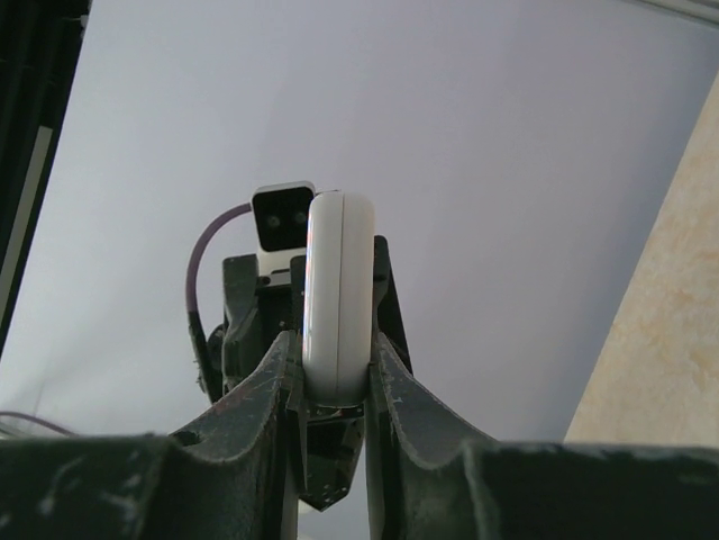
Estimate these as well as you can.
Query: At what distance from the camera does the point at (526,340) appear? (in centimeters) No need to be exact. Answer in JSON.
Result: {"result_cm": 77}
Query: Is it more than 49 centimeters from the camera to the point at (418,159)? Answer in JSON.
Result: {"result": true}
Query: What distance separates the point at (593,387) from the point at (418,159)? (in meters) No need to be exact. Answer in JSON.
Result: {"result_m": 0.42}
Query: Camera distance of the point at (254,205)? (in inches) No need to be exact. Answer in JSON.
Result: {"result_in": 12}
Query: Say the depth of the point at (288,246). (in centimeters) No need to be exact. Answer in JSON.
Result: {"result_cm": 32}
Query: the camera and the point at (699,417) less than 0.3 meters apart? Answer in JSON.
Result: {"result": false}
